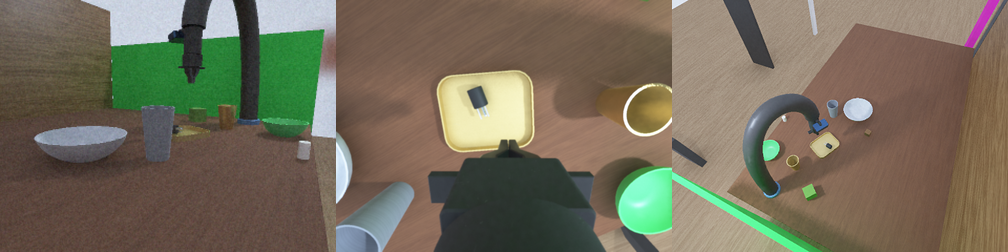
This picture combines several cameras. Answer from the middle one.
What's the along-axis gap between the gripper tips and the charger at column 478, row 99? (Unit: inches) Around 5.2 inches forward.
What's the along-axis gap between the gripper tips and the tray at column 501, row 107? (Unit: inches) Around 6.3 inches forward.
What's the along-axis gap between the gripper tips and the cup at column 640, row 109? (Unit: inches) Around 4.8 inches forward.
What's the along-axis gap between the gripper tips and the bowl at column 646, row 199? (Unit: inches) Around 6.1 inches forward.
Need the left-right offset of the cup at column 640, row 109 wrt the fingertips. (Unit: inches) Approximately 8.2 inches right.
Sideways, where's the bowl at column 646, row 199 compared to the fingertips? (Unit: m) Looks like 0.289 metres right.
